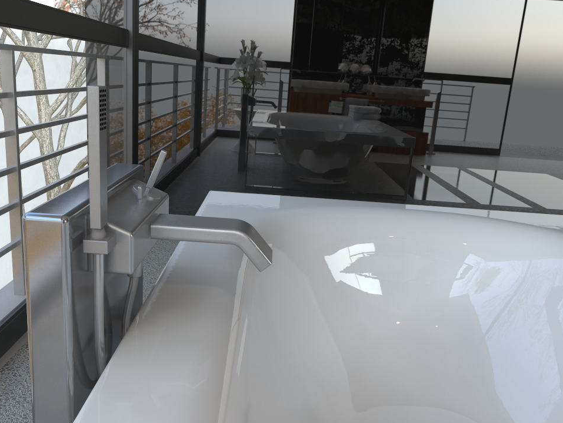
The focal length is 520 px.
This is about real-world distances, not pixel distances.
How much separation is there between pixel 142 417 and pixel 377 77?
254cm

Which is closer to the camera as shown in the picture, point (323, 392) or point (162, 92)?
point (323, 392)

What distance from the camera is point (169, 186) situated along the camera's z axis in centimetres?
300

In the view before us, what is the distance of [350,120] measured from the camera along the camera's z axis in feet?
9.56

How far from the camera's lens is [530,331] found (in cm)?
152

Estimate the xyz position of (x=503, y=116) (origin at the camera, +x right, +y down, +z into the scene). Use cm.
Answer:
(124, -53, 292)

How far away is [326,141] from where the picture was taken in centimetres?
294

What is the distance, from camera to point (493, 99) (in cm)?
289

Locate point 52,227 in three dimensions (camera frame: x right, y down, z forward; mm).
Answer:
(-296, 21, 668)

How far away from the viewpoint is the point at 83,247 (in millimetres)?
710

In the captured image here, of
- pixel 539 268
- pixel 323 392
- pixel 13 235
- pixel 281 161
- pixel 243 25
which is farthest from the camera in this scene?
pixel 13 235

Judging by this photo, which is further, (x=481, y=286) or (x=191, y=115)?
(x=191, y=115)

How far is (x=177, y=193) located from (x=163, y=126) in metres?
0.39

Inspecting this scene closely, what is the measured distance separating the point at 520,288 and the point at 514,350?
184 millimetres

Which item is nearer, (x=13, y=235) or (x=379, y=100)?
(x=379, y=100)

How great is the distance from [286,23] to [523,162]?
1.54 meters

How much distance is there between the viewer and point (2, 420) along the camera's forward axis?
1.34 metres

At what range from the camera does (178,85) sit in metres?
2.86

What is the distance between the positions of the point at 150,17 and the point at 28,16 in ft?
3.99

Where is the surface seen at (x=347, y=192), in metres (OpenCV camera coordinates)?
(0.38, -0.11, 3.02)

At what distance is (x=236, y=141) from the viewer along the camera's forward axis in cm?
294

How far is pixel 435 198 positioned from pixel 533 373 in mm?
1672

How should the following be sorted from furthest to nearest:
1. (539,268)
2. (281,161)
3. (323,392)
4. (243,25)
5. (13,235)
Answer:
(13,235), (281,161), (243,25), (539,268), (323,392)
